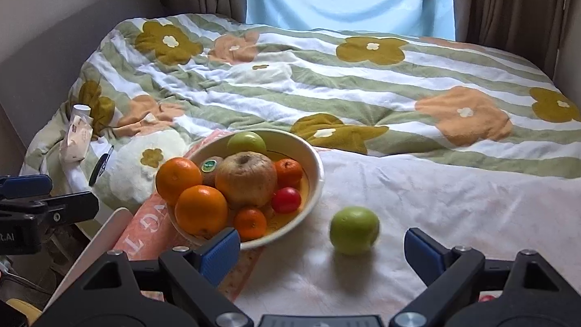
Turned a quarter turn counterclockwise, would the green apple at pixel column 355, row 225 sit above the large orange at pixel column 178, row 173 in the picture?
yes
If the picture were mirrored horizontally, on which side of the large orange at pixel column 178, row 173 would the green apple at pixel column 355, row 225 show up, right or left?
left
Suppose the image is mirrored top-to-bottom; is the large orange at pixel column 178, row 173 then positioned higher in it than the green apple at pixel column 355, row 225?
no
